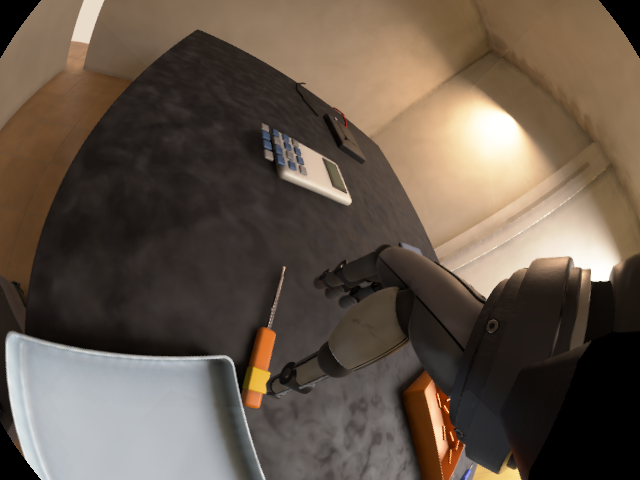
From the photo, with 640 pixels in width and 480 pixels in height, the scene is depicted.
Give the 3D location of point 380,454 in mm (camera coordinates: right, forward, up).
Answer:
(96, 225, -341)

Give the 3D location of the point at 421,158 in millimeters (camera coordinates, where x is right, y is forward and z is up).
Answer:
(948, 1828, 761)

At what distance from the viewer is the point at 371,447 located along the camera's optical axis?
22.5 cm

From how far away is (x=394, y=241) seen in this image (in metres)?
0.66

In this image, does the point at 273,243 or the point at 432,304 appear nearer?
the point at 432,304

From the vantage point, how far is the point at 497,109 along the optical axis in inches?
50.49

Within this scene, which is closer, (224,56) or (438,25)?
(224,56)

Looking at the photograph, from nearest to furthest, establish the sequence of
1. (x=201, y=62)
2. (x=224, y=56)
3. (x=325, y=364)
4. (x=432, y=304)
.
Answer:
(x=432, y=304), (x=325, y=364), (x=201, y=62), (x=224, y=56)

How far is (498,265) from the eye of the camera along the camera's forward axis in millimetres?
1255

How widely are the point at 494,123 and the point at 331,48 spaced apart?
4.963 ft

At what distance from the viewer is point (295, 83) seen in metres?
0.85

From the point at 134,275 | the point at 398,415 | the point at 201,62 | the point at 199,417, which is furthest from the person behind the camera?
the point at 201,62

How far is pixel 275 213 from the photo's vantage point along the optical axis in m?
0.34

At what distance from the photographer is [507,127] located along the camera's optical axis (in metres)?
1.23

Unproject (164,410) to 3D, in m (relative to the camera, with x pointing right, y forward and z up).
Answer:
(-0.130, 0.113, -0.143)

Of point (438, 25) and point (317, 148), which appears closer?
point (317, 148)

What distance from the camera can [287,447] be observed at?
6.45 inches

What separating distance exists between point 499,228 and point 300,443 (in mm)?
1732

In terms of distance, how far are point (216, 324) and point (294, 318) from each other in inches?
4.09

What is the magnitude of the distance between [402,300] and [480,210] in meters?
1.83

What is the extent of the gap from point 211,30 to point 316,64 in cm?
88.1

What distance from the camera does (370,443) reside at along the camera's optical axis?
0.23 meters

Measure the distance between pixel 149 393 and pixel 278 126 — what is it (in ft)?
1.86
